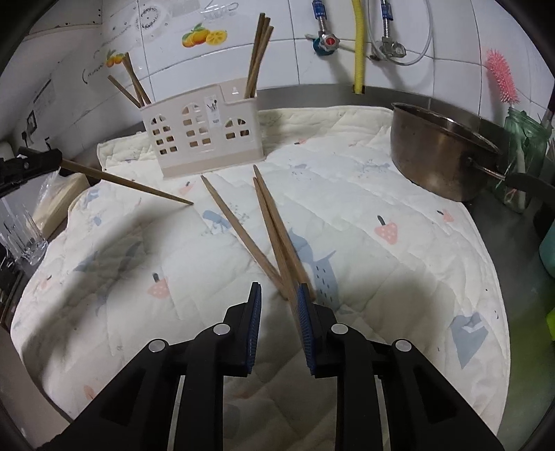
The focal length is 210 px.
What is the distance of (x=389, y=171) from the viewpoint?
26.8cm

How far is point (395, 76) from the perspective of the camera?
31.4 cm

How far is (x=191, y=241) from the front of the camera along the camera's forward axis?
8.18 inches

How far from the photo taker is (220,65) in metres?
0.326

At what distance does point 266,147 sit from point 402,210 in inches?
10.53

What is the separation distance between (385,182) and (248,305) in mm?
241

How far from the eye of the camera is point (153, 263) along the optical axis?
19.0cm

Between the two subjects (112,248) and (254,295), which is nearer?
(254,295)

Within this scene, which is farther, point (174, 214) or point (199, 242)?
point (174, 214)

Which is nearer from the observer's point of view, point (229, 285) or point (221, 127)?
point (229, 285)

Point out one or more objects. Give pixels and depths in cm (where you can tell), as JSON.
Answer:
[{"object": "glass", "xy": [24, 232]}, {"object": "cream utensil holder", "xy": [204, 137], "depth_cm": 29.4}, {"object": "pink brush", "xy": [499, 76]}, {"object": "steel pot", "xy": [440, 156], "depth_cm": 18.3}]

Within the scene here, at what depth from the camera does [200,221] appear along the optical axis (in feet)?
0.757

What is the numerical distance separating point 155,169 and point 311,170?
0.337 metres

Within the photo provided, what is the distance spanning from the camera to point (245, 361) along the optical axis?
2.60 inches

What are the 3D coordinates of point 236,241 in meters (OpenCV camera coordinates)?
(-0.038, 0.005, 0.200)

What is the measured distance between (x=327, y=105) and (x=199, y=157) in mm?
269

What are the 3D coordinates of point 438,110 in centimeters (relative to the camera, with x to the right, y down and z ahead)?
(34.9, -27.1, 30.1)

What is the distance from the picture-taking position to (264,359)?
0.383 ft
